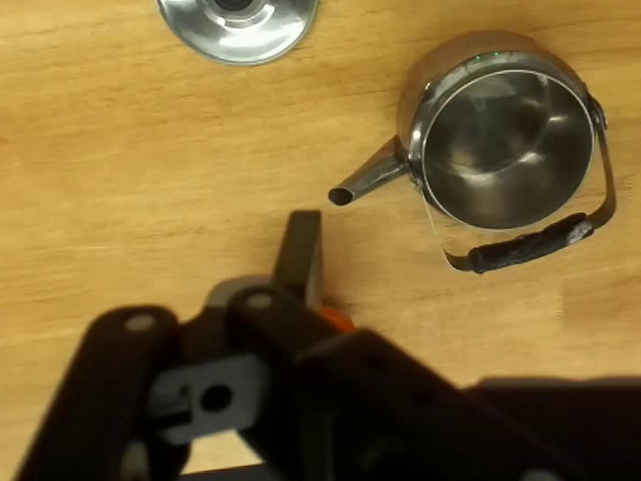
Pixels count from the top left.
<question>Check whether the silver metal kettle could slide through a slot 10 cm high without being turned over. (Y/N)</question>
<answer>Y</answer>
